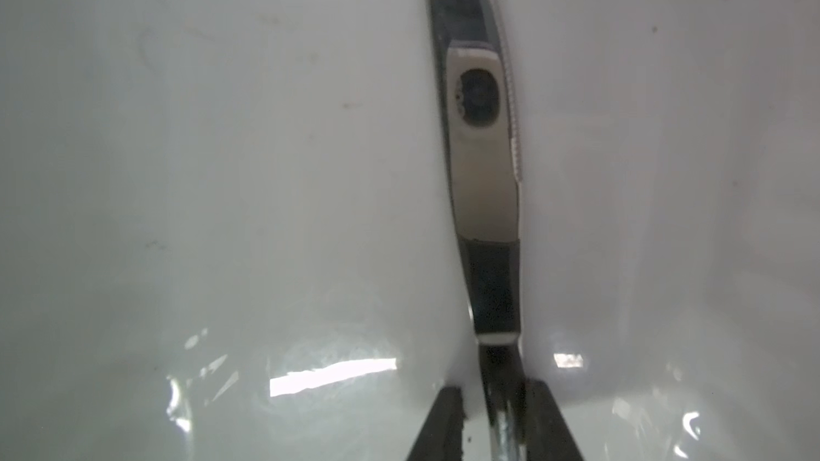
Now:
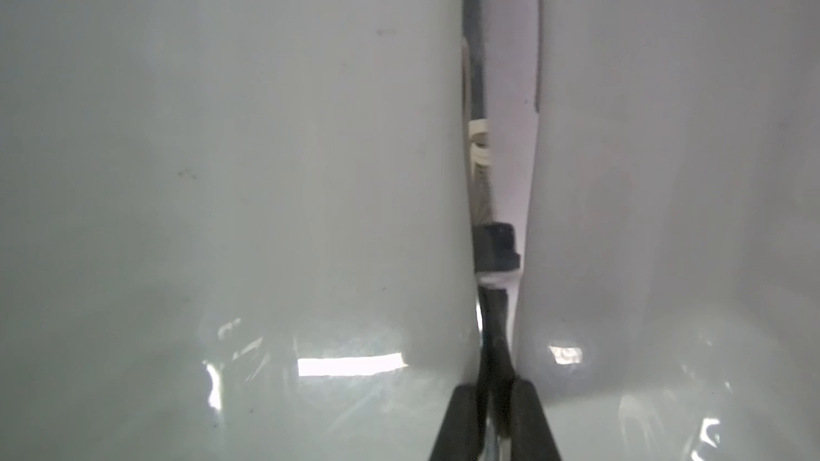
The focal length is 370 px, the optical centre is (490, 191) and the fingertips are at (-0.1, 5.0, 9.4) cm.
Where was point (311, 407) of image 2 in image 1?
[285, 425]
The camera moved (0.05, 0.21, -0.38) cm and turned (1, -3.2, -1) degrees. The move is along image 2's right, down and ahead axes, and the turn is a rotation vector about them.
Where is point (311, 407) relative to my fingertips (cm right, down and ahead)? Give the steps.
Match in image 1: (285, 425)
Lens distortion: small
Corrected for the turn = (285, 425) rotated by (-1, 3.2, 1) degrees = (305, 424)
Disparity in y = 424 - 407 = 17 px
Pixels from centre = 424 - 191 = 233 px
Depth = (focal length × move down - pixels from centre × move ahead) / disparity = (370 × 0.21 - 233 × (-0.38)) / 17 = (77.7 - (-88.54)) / 17 = 166.24 / 17 = 9.8 cm
Right of the camera ≈ -4.7 cm
Down from the camera ≈ 5.3 cm
Offset = (right, down, depth) - fingertips = (-4.7, 5.3, 9.8) - (-0.1, 5.0, 9.4) = (-4.6, 0.3, 0.4) cm
Between the fingers? maybe
